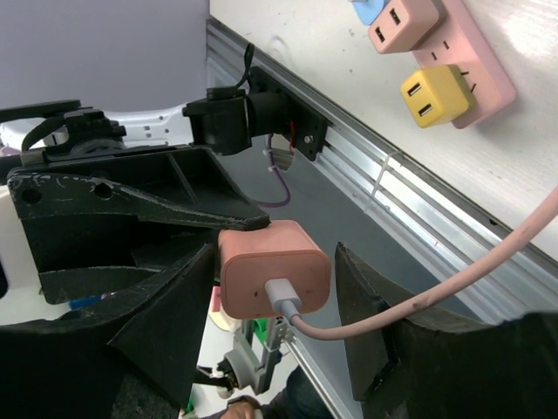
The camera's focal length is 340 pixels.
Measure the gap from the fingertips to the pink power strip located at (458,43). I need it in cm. Close to 23.2 cm.
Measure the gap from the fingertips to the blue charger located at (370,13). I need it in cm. Close to 22.7 cm.
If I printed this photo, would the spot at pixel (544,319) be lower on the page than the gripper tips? Yes.
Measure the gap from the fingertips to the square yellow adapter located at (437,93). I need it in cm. Close to 18.3 cm.
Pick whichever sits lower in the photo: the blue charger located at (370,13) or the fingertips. The fingertips are lower in the photo.
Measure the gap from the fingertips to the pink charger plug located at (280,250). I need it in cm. Close to 2.1 cm.
